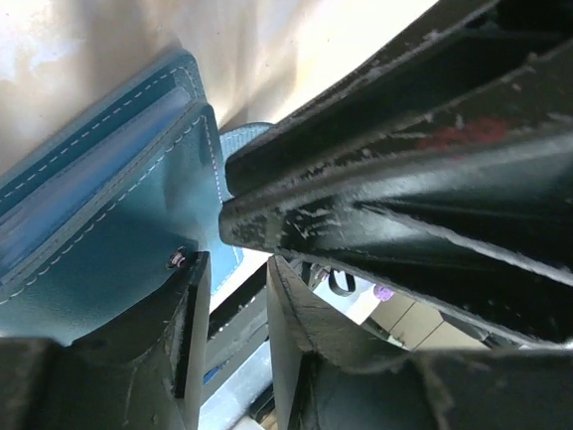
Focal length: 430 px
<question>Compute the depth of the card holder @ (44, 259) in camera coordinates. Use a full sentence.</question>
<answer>The card holder has a depth from the camera of 8.7 cm.</answer>
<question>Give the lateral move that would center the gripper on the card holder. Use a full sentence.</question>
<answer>The arm's lateral step to align the jaws with the card holder is 3.9 cm to the left.</answer>
